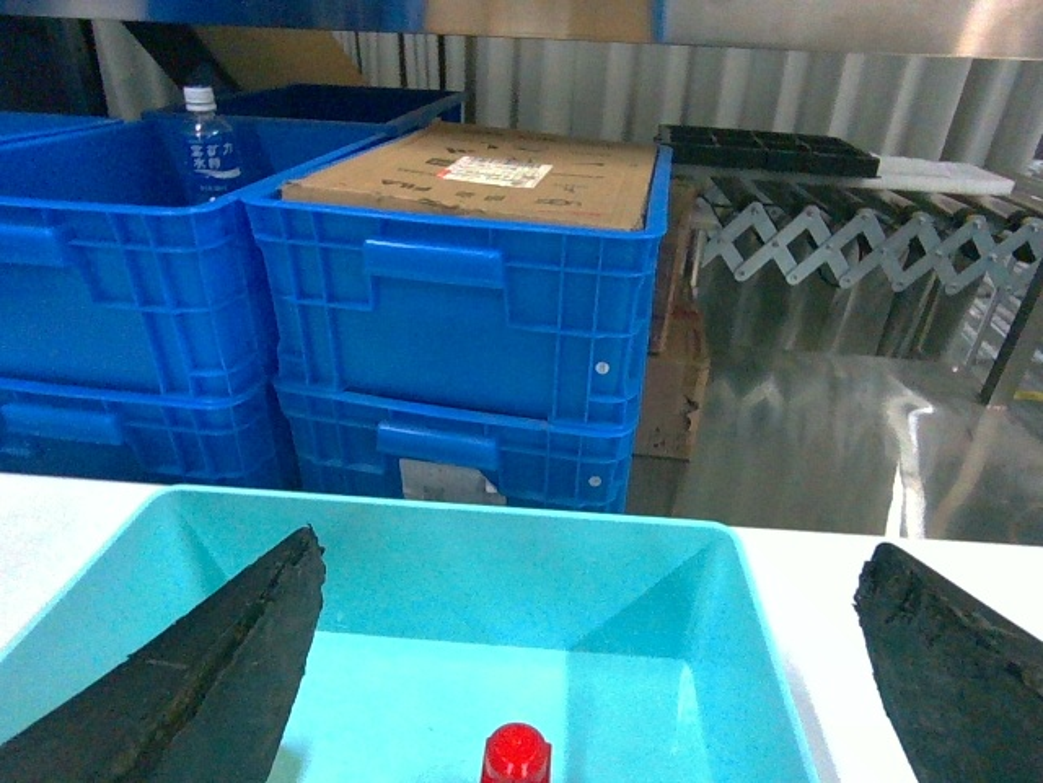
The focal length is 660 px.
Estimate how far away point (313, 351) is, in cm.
54.6
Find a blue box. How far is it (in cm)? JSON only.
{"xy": [652, 540], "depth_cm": 35.4}
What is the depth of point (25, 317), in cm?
52.2
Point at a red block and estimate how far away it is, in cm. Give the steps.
Location: (517, 759)
Endpoints: (484, 752), (551, 752)
Size in the image = 551 − 484 = 67 px
True size ≈ 3.0 cm
Depth = focal length × true size ÷ size in the image = 660 × 3.0 ÷ 67 = 29.6 cm
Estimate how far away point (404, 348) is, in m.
0.528
